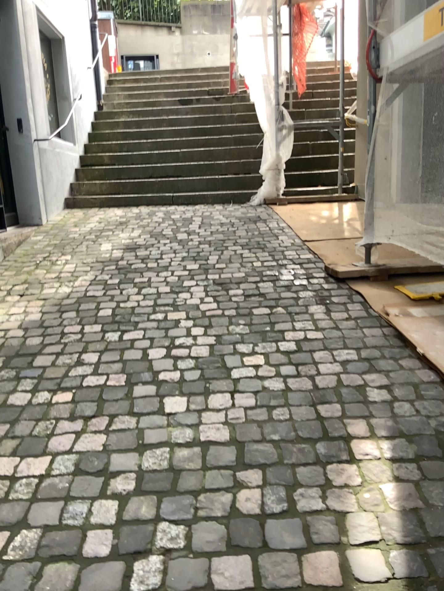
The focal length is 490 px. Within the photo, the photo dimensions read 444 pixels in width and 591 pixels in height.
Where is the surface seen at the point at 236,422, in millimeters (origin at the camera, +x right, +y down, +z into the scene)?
(53, 474, 1734)

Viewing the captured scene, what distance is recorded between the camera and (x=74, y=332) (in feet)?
8.12

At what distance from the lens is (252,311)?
2.61 metres

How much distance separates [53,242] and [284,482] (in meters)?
3.24

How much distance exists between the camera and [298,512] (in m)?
1.33

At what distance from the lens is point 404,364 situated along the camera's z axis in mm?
2043

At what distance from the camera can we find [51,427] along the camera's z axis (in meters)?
1.75

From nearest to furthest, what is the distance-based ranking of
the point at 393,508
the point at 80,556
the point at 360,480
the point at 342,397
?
the point at 80,556 → the point at 393,508 → the point at 360,480 → the point at 342,397

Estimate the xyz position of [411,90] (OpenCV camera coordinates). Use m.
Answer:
(0.92, -0.96, 2.36)

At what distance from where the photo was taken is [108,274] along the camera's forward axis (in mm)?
3277

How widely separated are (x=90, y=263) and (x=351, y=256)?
1.84 meters

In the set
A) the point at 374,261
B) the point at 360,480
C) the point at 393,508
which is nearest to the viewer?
the point at 393,508

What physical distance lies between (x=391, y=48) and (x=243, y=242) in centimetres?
179

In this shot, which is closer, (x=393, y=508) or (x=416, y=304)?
(x=393, y=508)

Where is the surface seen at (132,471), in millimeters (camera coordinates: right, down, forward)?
(-277, 566, 1520)

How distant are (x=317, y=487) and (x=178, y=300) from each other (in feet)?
5.17

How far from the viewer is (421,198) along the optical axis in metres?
2.36

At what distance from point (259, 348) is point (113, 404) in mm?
708

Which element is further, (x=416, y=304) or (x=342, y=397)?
(x=416, y=304)

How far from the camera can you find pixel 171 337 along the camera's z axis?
2.38 metres

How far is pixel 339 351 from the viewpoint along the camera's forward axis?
218 centimetres

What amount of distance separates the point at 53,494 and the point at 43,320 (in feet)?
4.37

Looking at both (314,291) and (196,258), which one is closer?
(314,291)
